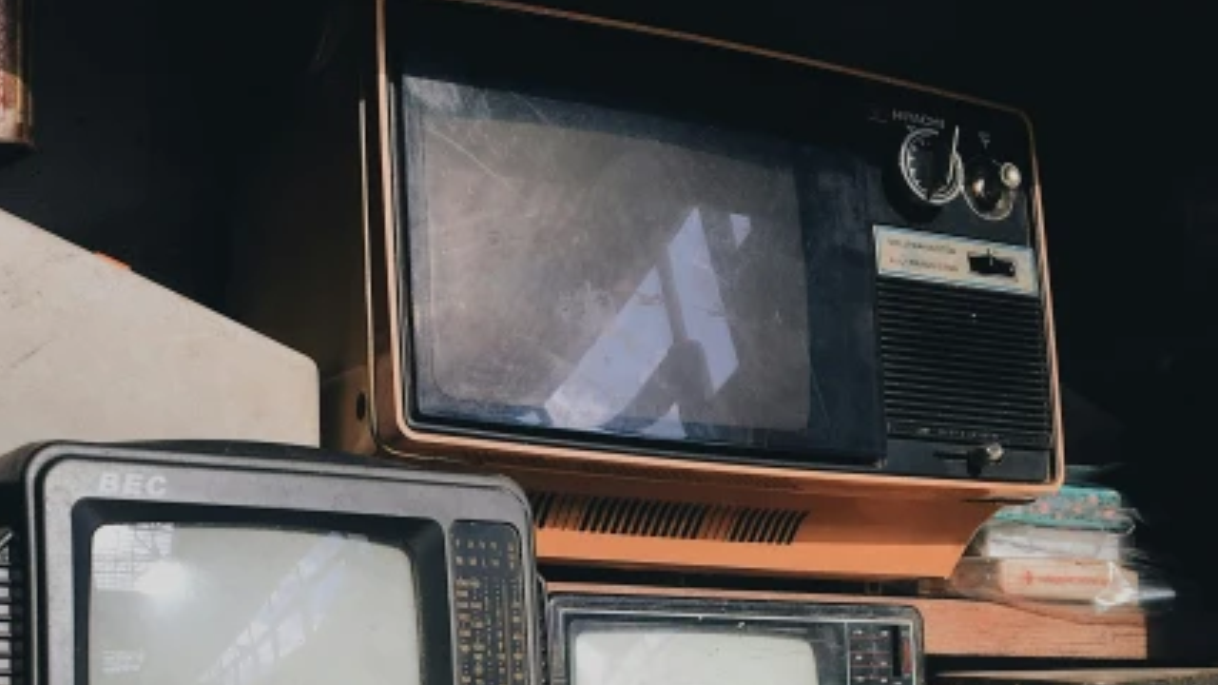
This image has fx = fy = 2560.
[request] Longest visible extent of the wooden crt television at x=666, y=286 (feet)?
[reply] Approximately 1.3 feet
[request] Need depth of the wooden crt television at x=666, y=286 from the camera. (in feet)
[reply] Approximately 4.1 feet
